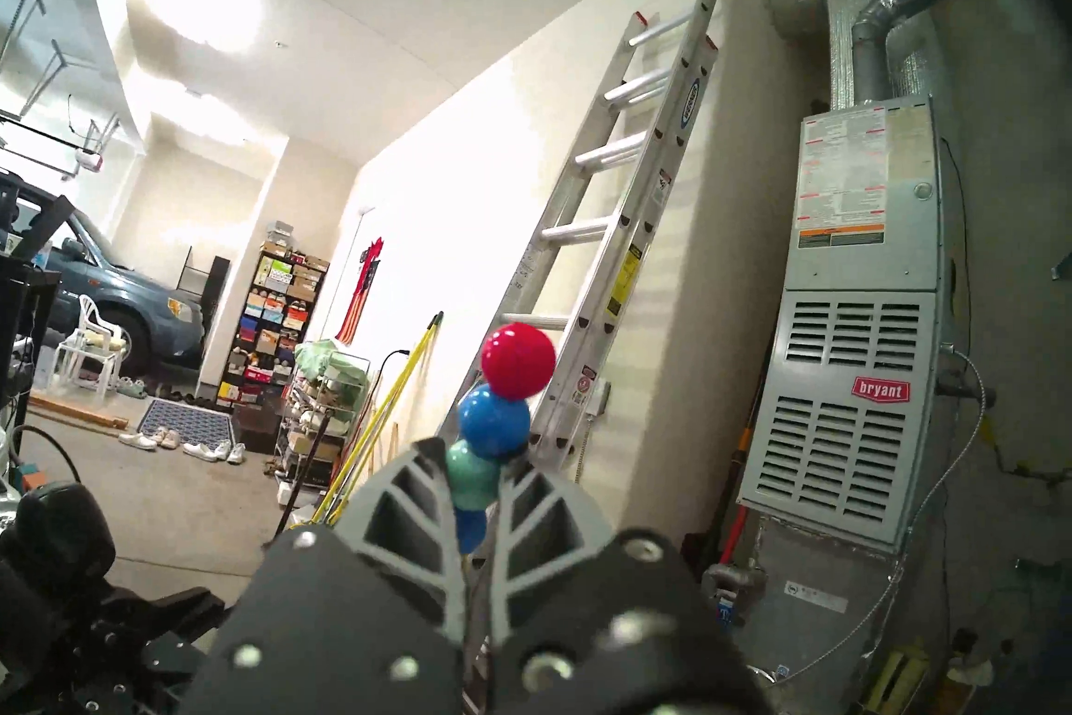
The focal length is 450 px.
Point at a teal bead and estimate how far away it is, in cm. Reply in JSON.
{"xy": [472, 474], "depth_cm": 10.0}
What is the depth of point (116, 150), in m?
5.46
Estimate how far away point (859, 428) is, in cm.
78.9
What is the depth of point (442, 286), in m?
2.49
